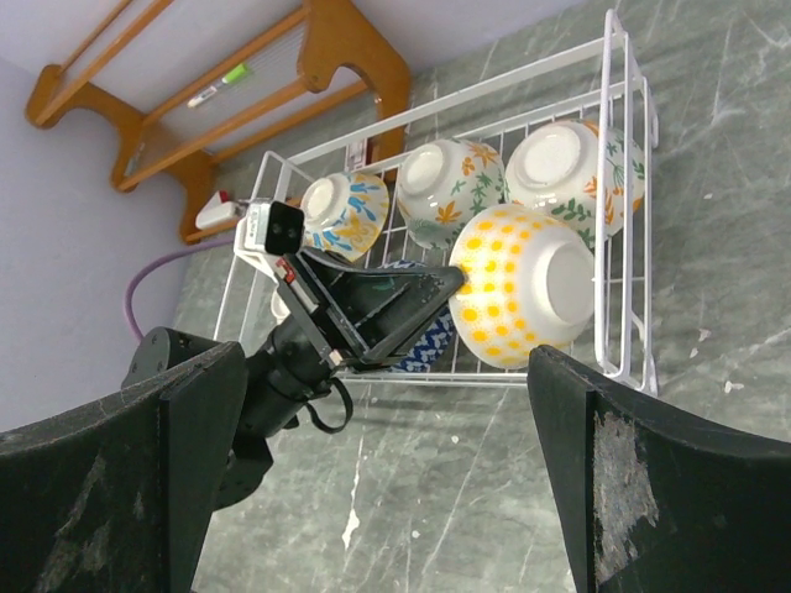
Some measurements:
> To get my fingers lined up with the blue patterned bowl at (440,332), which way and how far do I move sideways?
1.4 in right.
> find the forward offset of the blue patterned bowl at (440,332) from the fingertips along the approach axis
About 6.6 in.
